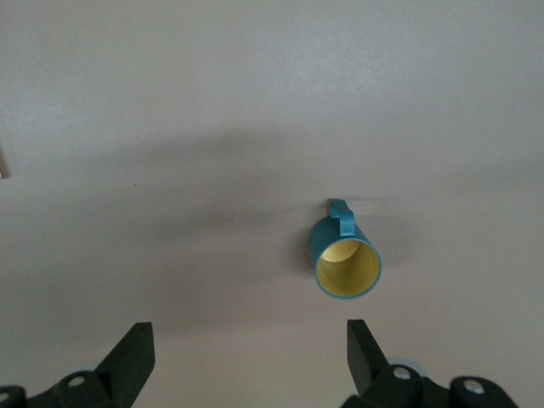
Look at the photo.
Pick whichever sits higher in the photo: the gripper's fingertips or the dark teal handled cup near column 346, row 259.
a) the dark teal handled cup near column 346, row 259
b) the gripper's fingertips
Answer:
a)
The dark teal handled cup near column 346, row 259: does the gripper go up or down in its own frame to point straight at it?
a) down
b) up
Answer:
a)
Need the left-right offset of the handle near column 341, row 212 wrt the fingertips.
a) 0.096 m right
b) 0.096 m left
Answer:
a)
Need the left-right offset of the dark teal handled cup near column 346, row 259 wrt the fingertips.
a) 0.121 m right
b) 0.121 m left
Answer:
a)
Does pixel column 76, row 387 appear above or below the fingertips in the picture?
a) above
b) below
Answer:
b)
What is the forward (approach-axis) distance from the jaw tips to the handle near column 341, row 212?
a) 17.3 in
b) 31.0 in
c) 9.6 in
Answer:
c)
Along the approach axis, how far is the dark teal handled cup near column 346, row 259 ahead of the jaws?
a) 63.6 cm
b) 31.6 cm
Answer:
b)
